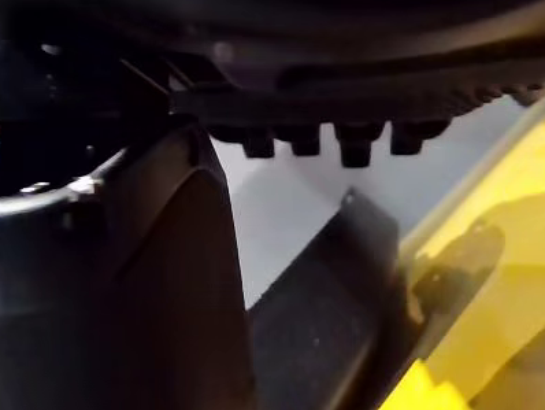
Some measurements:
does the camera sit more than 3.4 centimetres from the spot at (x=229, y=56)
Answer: Yes.
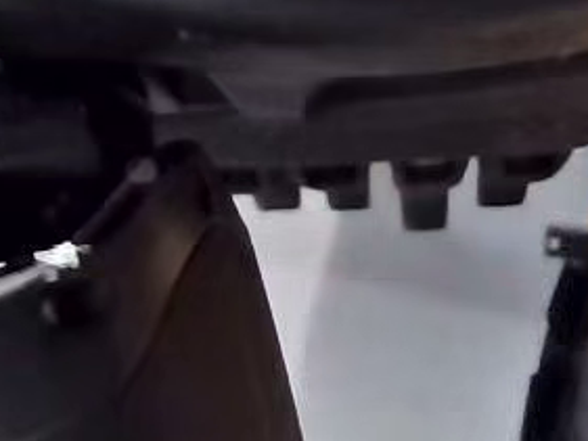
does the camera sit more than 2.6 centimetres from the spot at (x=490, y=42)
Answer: Yes.
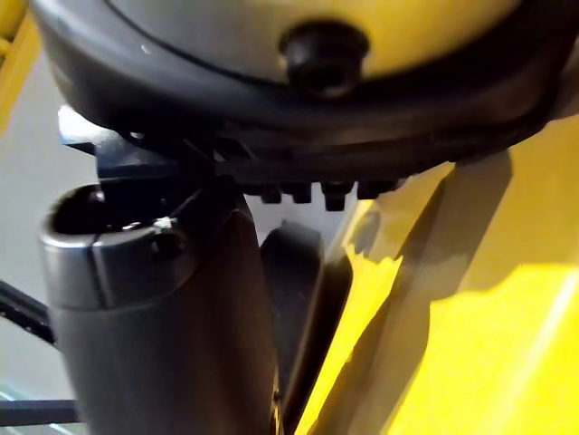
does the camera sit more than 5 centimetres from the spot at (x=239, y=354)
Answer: Yes.
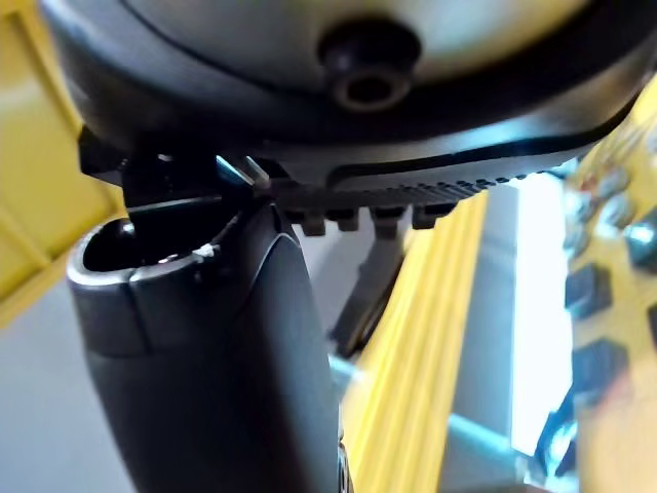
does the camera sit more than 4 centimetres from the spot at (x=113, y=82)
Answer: Yes.
